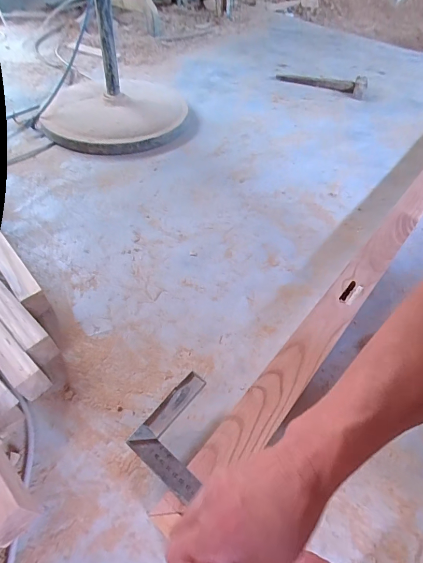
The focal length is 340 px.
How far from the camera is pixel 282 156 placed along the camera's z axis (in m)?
0.95

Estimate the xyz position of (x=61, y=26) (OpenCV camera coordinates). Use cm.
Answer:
(-72.1, -123.2, 162.1)

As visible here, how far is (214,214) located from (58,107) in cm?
59.9

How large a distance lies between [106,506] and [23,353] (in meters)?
0.23

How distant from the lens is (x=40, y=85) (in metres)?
1.22

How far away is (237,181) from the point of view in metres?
0.86

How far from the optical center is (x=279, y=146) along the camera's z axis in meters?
0.99

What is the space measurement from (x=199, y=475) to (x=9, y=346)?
0.31 metres

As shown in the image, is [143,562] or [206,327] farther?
[206,327]

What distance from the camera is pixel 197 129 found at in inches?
39.74

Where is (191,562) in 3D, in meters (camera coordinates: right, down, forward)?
(-0.015, 0.199, 0.238)

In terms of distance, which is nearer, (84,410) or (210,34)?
(84,410)

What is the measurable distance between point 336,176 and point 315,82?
0.59 m

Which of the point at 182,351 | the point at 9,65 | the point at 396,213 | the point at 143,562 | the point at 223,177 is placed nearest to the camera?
the point at 143,562

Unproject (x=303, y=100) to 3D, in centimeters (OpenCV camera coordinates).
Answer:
(31.9, -62.7, 116.3)

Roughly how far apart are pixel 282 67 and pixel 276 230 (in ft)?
3.16

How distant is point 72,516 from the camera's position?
397 millimetres

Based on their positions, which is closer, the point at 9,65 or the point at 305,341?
the point at 305,341

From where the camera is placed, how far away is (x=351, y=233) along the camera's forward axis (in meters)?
0.75

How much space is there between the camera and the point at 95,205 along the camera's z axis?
30.41 inches

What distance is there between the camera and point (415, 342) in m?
0.26

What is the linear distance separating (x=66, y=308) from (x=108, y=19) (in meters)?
0.74

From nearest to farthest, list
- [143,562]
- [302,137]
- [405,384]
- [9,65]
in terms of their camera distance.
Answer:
[405,384]
[143,562]
[302,137]
[9,65]
